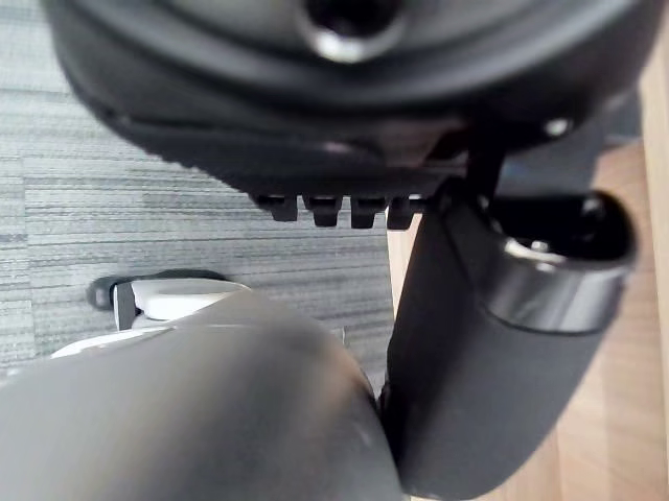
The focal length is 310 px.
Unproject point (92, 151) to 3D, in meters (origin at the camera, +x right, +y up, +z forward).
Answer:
(-0.398, 0.179, 0.483)

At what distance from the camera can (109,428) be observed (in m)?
0.07

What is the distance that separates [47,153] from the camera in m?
0.46

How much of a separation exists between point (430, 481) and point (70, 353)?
0.11m

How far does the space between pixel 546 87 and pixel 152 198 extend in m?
0.59

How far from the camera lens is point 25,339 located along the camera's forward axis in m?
0.45

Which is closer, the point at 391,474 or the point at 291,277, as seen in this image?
the point at 391,474

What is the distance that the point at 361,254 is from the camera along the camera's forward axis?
0.64 meters

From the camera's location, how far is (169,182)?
20.47 inches

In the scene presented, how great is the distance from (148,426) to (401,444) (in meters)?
0.06

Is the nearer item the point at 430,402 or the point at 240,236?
the point at 430,402

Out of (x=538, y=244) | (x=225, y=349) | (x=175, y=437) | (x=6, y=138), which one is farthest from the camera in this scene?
(x=6, y=138)

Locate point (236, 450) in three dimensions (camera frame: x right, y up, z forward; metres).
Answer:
(-0.024, -0.040, 0.067)

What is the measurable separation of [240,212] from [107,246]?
0.689 feet

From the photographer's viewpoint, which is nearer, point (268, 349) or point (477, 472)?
point (477, 472)

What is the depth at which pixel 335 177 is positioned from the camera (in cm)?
6.8

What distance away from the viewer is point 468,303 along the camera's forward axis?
51 mm

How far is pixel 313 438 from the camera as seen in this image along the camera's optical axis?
0.238ft

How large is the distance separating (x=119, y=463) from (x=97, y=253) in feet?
1.81

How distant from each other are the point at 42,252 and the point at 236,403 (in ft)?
1.90

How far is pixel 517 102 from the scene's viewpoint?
43 millimetres

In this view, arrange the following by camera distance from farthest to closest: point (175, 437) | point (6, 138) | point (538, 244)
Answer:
point (6, 138), point (175, 437), point (538, 244)

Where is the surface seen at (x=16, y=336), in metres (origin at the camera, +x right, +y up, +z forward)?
(-0.486, -0.103, 0.447)
